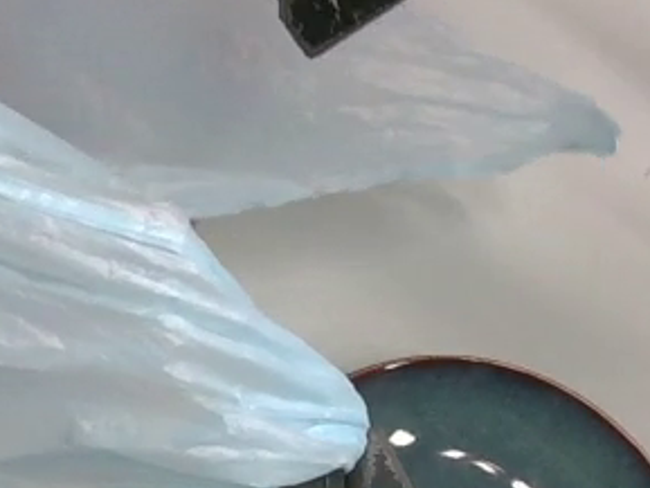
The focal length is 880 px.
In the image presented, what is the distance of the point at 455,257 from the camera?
15.78 inches

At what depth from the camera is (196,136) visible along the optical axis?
39.1 centimetres

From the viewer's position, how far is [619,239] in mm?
431

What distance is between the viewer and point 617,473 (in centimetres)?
35.2

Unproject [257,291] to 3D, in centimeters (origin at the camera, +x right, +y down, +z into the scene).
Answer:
(-2.8, 1.9, 36.9)

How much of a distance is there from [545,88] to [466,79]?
0.04 m

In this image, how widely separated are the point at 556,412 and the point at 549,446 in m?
0.01

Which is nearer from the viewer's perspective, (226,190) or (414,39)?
(226,190)

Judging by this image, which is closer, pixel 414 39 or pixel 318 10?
pixel 318 10

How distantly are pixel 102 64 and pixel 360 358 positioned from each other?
17.1 centimetres

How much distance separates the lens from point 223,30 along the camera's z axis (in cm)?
42.0

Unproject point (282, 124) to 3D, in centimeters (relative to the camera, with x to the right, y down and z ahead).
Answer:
(-1.9, -5.3, 40.4)

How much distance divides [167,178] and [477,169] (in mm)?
146

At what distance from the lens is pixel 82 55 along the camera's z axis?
397 millimetres

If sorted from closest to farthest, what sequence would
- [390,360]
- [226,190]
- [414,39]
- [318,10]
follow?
[318,10], [390,360], [226,190], [414,39]

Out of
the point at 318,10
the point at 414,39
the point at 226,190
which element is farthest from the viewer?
the point at 414,39

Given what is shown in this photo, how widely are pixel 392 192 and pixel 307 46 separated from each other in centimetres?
21.3

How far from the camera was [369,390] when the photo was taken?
0.34 m

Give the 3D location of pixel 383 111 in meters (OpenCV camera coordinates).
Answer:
(0.027, -0.062, 0.417)

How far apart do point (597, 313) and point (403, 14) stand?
0.17 m

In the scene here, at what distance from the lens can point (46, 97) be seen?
0.38 m

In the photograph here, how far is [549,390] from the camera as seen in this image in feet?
1.17

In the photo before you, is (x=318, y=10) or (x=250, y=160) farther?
(x=250, y=160)
